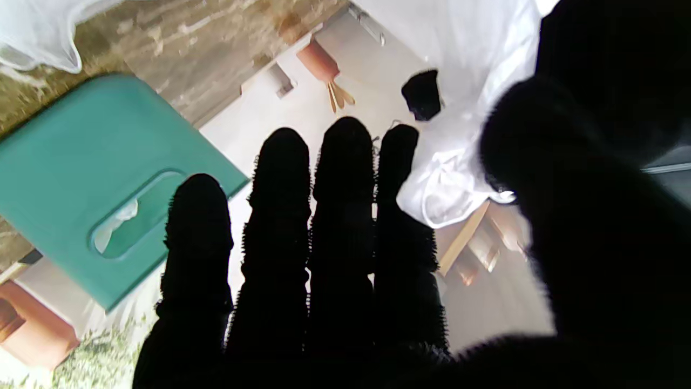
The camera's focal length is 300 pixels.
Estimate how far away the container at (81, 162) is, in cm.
22.9
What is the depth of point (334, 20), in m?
0.736
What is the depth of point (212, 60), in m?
0.375
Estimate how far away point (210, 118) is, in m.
0.607
